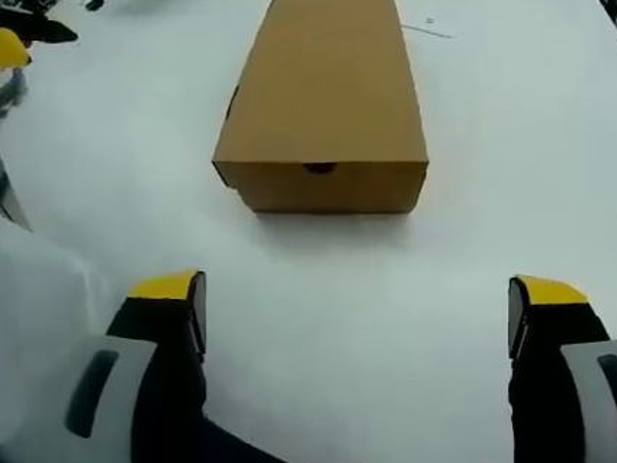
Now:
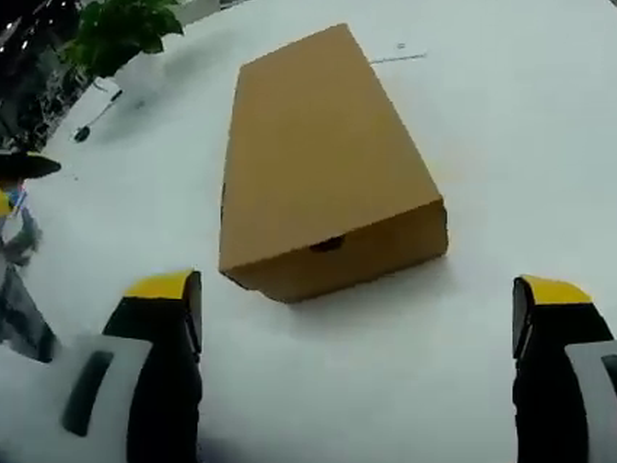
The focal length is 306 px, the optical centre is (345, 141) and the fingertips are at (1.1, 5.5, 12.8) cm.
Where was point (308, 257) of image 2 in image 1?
[295, 174]
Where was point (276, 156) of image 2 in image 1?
[294, 77]
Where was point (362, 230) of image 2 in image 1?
[351, 165]
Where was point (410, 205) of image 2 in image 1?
[399, 157]
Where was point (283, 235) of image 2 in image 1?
[281, 147]
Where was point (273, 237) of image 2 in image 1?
[272, 145]
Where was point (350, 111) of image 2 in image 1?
[373, 61]
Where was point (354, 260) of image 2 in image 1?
[330, 192]
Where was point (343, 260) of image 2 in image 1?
[321, 188]
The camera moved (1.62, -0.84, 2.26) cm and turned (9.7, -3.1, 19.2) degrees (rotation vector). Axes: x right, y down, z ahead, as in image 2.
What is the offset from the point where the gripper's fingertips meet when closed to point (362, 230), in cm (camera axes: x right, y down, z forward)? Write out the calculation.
Match in image 1: (351, 165)
Lens distortion: small
Corrected for the turn = (351, 165) rotated by (-9.7, 3.1, -19.2) degrees = (384, 211)
Shift in x = 384 − 362 = 22 px
Pixels from centre = 384 − 345 = 39 px
Depth = (focal length × move right − pixels from centre × move ahead) ÷ shift = (306 × 1.62 − 39 × 2.26) ÷ 22 = (495.72 − 88.14) ÷ 22 = 407.58 ÷ 22 = 18.5 cm
Right of the camera ≈ 1.0 cm
Down from the camera ≈ 5.6 cm
Offset = (right, down, depth) − fingertips = (1.0, 5.6, 18.5) − (1.1, 5.5, 12.8) = (-0.1, 0.1, 5.7) cm
If I closed now, would that point be between the fingertips? no
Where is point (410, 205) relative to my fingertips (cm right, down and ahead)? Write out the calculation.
Match in image 1: (399, 157)
Lens distortion: small
Corrected for the turn = (399, 157) rotated by (-9.7, 3.1, -19.2) degrees = (428, 187)
Shift in x = 428 − 410 = 18 px
Pixels from centre = 428 − 345 = 83 px
Depth = (focal length × move right − pixels from centre × move ahead) ÷ shift = (306 × 1.62 − 83 × 2.26) ÷ 18 = (495.72 − 187.58) ÷ 18 = 308.14 ÷ 18 = 17.1 cm
Right of the camera = (x − centre x) × depth ÷ focal length = (410 − 345) × 17.1 ÷ 306 = 3.6 cm
Down from the camera = (y − centre y) × depth ÷ focal length = (205 − 141) × 17.1 ÷ 306 = 3.6 cm
Offset = (right, down, depth) − fingertips = (3.6, 3.6, 17.1) − (1.1, 5.5, 12.8) = (2.5, -1.9, 4.3) cm
If I closed now, would that point be between the fingertips? no
